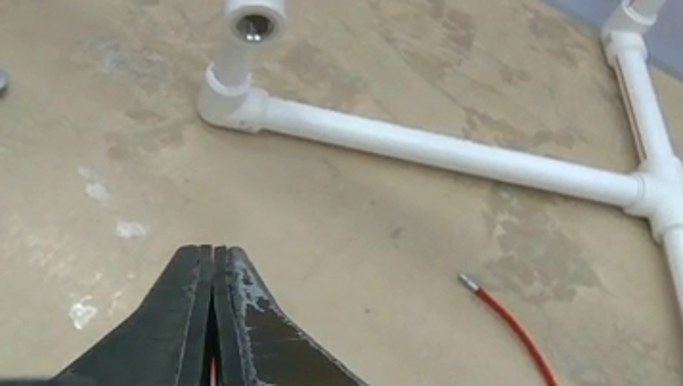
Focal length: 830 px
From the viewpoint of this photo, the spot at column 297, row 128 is sixty-two centimetres away.
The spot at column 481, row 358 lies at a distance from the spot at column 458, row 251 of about eight centimetres.
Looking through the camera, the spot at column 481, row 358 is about fifty-nine centimetres away.
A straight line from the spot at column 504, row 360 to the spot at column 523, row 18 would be thirty-five centimetres long.
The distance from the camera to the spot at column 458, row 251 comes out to sixty-three centimetres.
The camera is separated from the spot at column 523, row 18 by eighty centimetres.
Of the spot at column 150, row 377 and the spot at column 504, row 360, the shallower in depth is the spot at column 150, row 377.
